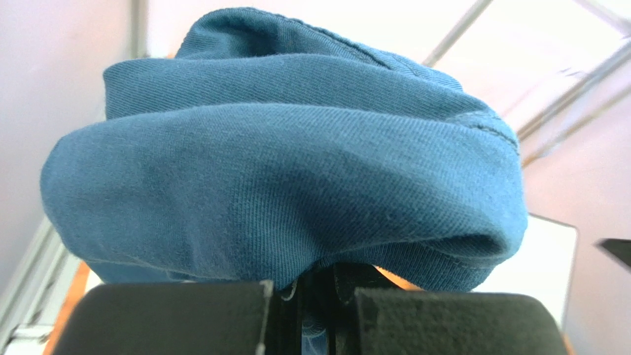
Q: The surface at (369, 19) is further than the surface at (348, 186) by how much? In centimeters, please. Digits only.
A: 70.9
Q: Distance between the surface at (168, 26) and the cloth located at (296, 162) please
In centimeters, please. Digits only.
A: 86.4
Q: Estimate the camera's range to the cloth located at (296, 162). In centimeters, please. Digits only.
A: 7.4
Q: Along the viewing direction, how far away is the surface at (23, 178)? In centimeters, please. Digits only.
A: 42.0
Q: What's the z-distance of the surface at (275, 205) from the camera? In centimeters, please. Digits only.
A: 7.5
